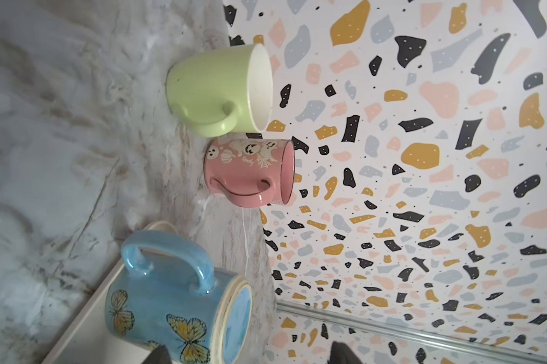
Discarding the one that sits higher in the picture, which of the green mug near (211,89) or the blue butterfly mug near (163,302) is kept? the blue butterfly mug
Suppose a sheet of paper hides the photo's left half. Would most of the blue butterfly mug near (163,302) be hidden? yes
